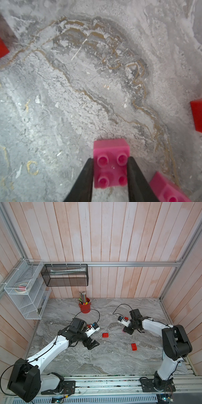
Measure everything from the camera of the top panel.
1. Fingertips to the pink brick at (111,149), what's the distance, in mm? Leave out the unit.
12
